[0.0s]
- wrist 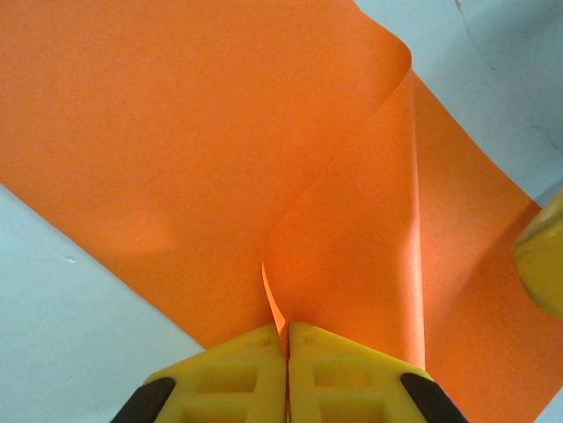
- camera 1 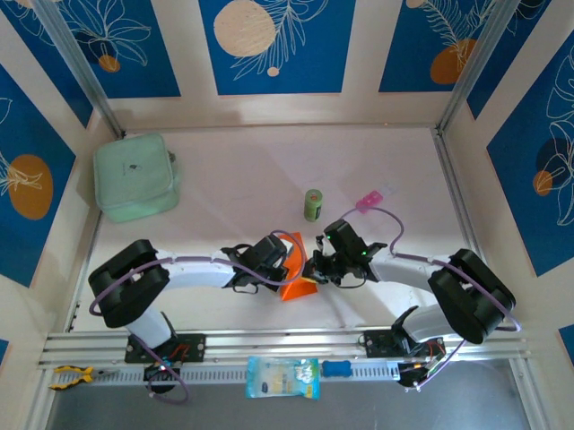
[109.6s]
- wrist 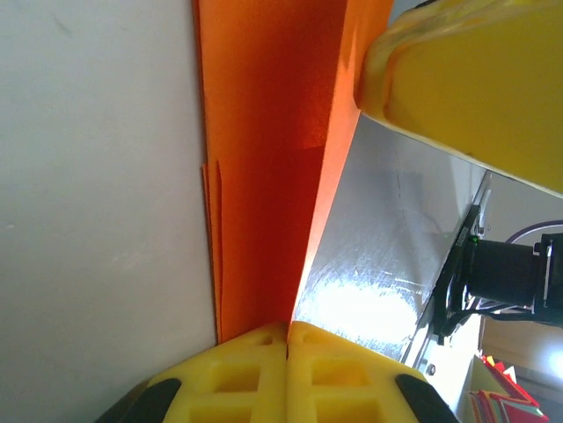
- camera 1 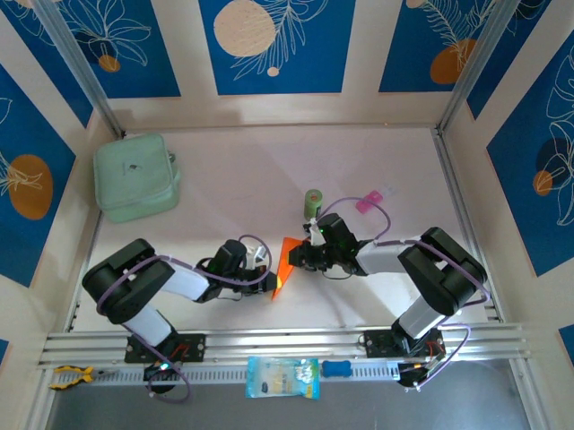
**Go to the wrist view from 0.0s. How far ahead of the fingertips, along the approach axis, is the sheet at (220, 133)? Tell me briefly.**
About 2.2 cm, forward only.

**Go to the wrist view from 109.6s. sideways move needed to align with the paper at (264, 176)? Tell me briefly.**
0.6 cm to the left or so.

